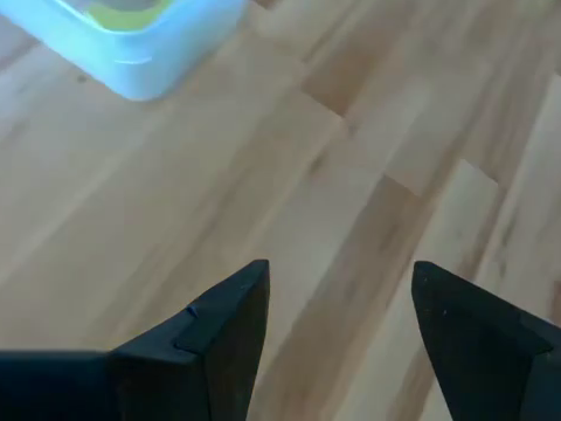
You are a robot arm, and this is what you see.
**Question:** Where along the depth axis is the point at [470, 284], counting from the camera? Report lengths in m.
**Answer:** 0.086m

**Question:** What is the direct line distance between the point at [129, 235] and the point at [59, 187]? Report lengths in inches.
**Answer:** 1.8in

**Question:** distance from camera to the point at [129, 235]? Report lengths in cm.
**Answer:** 21.4cm

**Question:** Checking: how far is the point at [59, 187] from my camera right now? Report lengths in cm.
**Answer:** 21.8cm

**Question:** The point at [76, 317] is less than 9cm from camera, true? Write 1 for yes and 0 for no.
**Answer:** 0

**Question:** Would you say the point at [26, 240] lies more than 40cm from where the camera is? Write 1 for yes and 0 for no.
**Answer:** 0

